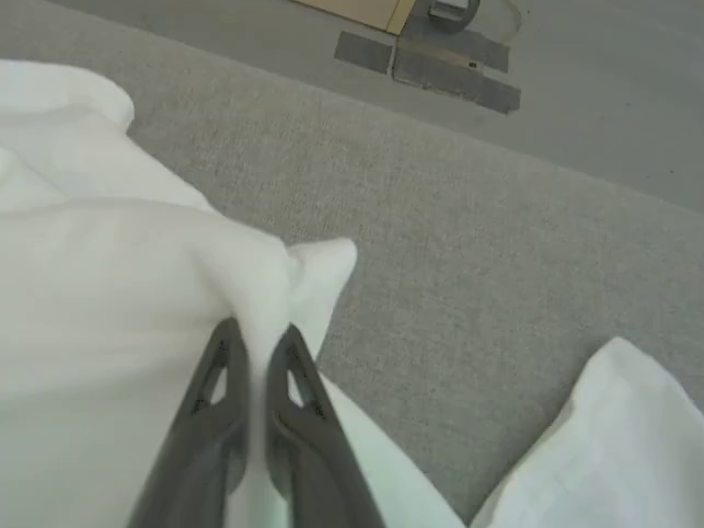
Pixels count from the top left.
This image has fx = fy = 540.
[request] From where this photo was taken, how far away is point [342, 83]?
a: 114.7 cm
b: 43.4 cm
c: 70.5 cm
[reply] c: 70.5 cm
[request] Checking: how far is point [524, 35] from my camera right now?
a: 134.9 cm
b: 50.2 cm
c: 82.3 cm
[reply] c: 82.3 cm
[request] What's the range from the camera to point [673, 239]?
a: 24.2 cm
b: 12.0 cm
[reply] a: 24.2 cm
